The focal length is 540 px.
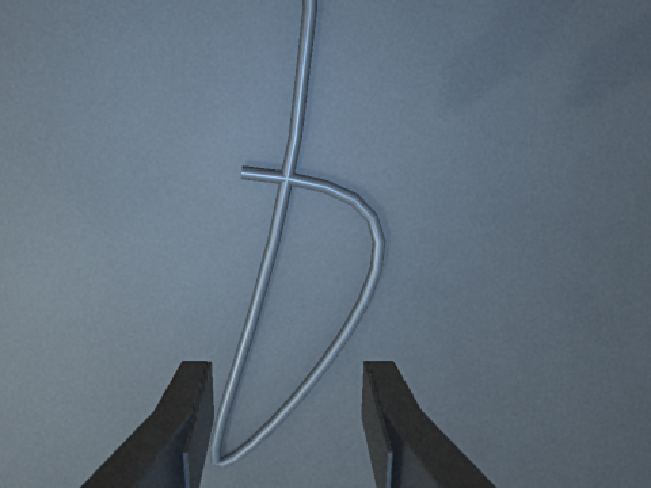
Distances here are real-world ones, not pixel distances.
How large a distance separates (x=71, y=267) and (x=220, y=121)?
0.093 meters

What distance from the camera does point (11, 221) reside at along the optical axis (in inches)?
8.81

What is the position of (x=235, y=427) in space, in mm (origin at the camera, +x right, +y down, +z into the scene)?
(-44, 90, 263)

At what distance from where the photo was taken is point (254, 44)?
0.214 m

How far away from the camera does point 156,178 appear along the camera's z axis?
22.5cm

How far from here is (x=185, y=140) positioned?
22.2 cm

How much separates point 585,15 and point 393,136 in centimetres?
8.9

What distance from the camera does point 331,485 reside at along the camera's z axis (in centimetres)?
27.8

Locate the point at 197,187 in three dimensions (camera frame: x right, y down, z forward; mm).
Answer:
(-55, -24, 228)

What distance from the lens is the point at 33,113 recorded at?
213mm

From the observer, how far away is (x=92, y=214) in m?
0.227

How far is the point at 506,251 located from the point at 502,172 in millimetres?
36

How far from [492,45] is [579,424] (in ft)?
0.625

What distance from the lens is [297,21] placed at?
0.213m

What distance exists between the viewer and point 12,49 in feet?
0.673

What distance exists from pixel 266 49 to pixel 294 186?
56 mm

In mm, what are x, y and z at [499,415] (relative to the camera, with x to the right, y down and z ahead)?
(86, 85, 275)
